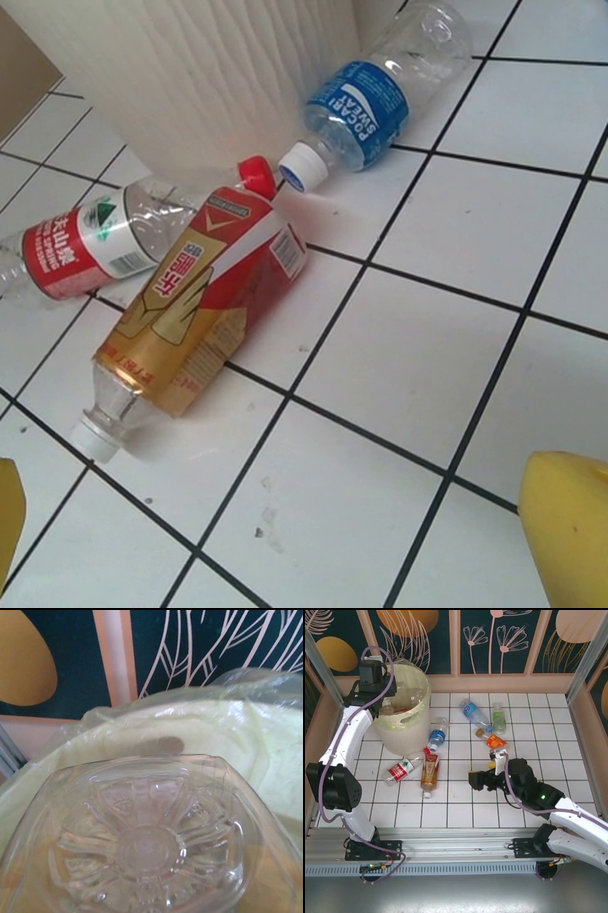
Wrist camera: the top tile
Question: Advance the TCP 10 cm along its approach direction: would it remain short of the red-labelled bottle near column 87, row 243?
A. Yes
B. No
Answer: A

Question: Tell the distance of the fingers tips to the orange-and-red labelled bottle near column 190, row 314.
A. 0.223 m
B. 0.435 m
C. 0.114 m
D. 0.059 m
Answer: A

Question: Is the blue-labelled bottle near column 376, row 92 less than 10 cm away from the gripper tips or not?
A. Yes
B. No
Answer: B

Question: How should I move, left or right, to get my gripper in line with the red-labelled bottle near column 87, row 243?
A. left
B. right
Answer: A

